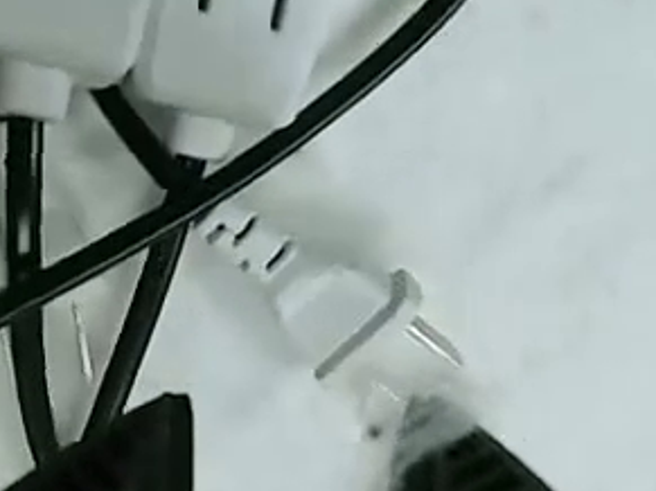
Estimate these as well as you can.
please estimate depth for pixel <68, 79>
14.7 centimeters.
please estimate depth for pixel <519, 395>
20.5 centimeters.
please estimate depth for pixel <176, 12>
15.8 centimeters.
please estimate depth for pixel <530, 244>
20.2 centimeters.
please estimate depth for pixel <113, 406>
17.1 centimeters.
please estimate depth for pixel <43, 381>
16.8 centimeters.
